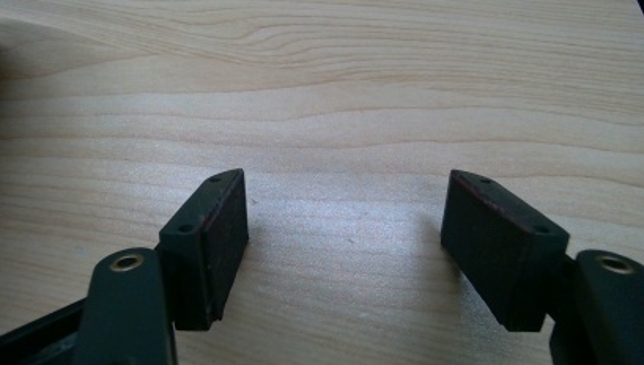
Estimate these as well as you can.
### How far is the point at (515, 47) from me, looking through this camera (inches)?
6.0 in

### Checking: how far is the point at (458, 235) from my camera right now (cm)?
8.5 cm

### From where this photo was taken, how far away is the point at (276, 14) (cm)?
16.0 cm

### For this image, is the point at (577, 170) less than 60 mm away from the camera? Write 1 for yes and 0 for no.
0

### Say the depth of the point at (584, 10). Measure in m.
0.165 m

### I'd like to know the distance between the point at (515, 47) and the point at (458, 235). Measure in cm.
11.1 cm

